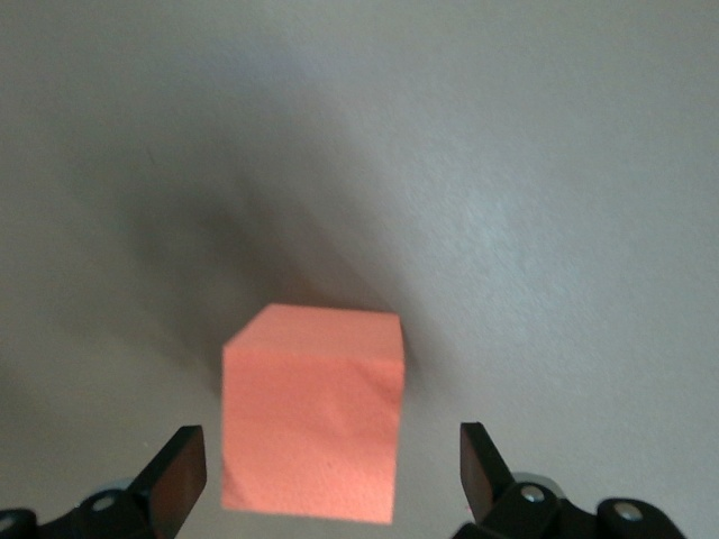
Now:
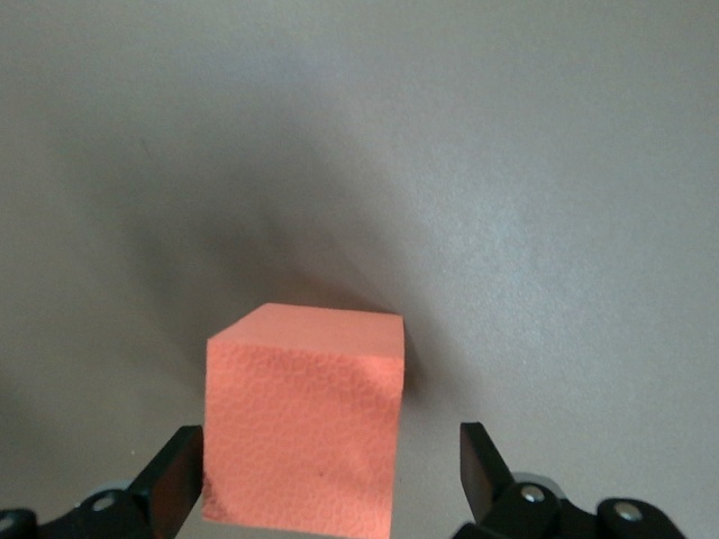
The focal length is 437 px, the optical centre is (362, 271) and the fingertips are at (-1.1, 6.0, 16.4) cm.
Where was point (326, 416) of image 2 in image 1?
[334, 414]
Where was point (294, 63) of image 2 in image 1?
[294, 74]
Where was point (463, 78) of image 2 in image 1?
[455, 89]
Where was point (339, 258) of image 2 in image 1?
[338, 261]
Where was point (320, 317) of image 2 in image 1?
[321, 317]
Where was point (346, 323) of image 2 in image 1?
[346, 324]
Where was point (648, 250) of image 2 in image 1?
[626, 253]
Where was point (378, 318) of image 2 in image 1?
[376, 319]
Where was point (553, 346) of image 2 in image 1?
[537, 341]
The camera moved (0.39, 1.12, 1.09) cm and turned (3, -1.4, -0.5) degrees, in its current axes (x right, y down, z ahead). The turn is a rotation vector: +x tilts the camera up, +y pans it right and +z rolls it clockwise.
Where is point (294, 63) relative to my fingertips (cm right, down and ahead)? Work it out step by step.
Match in image 1: (294, 74)
Lens distortion: small
Corrected for the turn = (294, 74) rotated by (-3, 1.4, 0.5) degrees = (308, 101)
Disparity in y = 101 - 63 = 38 px
Pixels from centre = 101 - 271 = -170 px
Depth = (focal length × move down - pixels from centre × move ahead) / disparity = (437 × 1.12 - (-170) × 1.09) / 38 = (489.44 - (-185.3)) / 38 = 674.74 / 38 = 17.8 cm
Right of the camera = (x - centre x) × depth / focal length = (294 - 362) × 17.8 / 437 = -2.8 cm
Down from the camera = (y - centre y) × depth / focal length = (63 - 271) × 17.8 / 437 = -8.5 cm
Offset = (right, down, depth) - fingertips = (-2.8, -8.5, 17.8) - (-1.1, 6.0, 16.4) = (-1.7, -14.5, 1.4) cm
Between the fingers? no
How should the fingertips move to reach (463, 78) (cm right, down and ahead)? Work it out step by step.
Match in image 1: (455, 89)
Lens distortion: small
Corrected for the turn = (455, 89) rotated by (-3, 1.4, 0.5) degrees = (466, 115)
Disparity in y = 115 - 78 = 37 px
Pixels from centre = 115 - 271 = -156 px
Depth = (focal length × move down - pixels from centre × move ahead) / disparity = (437 × 1.12 - (-156) × 1.09) / 37 = (489.44 - (-170.04)) / 37 = 659.48 / 37 = 17.8 cm
Right of the camera ≈ 4.2 cm
Down from the camera ≈ -8.0 cm
Offset = (right, down, depth) - fingertips = (4.2, -8.0, 17.8) - (-1.1, 6.0, 16.4) = (5.3, -14.0, 1.4) cm
Between the fingers? no
